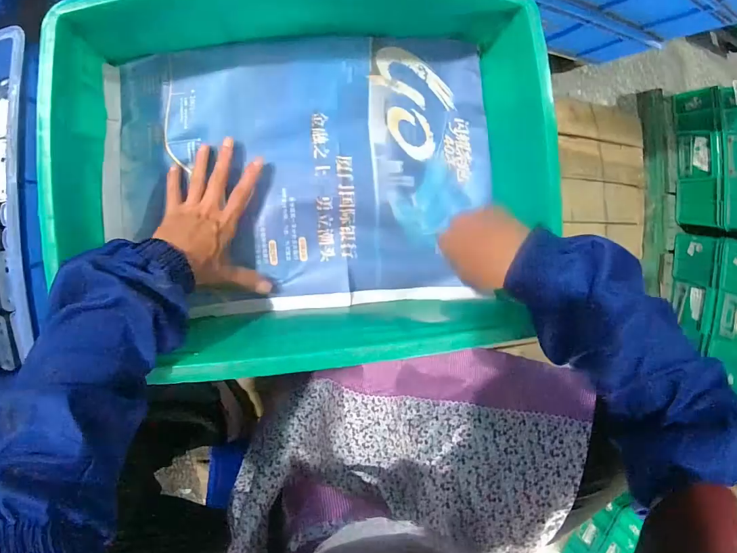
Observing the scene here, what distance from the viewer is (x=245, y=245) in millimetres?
444

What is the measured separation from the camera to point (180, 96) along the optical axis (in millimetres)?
395

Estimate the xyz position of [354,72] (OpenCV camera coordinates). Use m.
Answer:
(-0.012, -0.227, 0.426)

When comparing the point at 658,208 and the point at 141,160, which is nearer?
the point at 141,160

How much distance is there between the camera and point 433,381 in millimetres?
547

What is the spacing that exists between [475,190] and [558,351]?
231 mm

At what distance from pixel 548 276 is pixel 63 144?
41.3cm

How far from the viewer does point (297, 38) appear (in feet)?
1.310

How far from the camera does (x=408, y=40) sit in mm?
418

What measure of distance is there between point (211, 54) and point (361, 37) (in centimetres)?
16.7

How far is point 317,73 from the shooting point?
0.420 meters

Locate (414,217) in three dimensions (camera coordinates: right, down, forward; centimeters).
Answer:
(5.3, -6.7, 47.1)

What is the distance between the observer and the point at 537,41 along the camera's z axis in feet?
1.123

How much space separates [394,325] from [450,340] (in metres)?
0.054

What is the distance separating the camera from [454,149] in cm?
47.1

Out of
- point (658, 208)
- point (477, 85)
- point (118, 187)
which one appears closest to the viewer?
point (118, 187)

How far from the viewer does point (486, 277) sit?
1.346ft

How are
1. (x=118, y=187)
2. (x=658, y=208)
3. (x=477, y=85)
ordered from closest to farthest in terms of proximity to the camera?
(x=118, y=187) < (x=477, y=85) < (x=658, y=208)

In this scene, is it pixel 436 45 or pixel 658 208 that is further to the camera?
pixel 658 208

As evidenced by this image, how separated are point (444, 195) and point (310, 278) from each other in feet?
0.600

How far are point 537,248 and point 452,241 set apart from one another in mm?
105

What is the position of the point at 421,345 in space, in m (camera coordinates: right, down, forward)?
(0.047, 0.060, 0.360)
